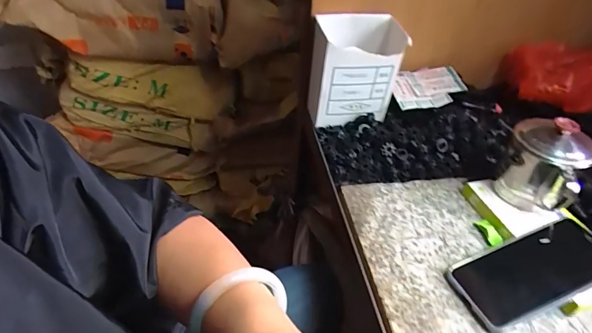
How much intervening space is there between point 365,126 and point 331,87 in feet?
0.268

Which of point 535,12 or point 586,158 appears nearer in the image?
point 586,158

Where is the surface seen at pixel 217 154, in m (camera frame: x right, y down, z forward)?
(-0.275, -0.041, 1.297)

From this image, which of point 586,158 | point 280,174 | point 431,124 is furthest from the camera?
point 280,174

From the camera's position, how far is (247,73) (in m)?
1.020

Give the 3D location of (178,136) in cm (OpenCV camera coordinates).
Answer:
(-37.3, -9.4, 117.3)

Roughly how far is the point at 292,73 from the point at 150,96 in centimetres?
41.7

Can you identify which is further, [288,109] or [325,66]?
[288,109]

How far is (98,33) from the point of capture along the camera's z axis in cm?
88.9

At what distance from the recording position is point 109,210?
238 mm

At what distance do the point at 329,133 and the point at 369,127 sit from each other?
0.061 metres

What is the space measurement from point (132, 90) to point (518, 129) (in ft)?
3.128

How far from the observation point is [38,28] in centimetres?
85.0

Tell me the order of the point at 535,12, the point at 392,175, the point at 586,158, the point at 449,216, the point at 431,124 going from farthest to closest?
the point at 535,12 → the point at 431,124 → the point at 392,175 → the point at 449,216 → the point at 586,158

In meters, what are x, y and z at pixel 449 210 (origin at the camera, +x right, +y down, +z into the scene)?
(0.193, 0.056, 0.470)

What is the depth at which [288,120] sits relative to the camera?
106.8cm

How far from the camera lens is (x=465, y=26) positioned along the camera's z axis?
0.753 m

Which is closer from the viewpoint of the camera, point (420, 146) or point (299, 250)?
point (420, 146)

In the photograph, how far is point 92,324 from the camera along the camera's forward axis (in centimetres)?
21.2

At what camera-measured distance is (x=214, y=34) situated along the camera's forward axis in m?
0.919

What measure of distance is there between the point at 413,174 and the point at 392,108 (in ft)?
0.448

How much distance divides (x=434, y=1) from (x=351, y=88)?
27.4 centimetres

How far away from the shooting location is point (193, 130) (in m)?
1.143
